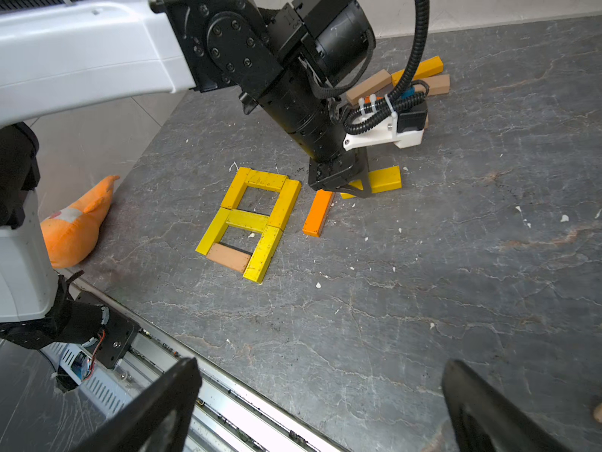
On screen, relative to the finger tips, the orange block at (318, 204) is higher.
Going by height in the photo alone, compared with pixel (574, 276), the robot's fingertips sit lower.
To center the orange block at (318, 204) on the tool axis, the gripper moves 1.3 centimetres to the left and 7.0 centimetres down.
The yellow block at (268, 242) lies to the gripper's left.
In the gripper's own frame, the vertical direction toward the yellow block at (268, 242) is down.
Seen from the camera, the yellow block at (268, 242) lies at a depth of 42.0 centimetres.
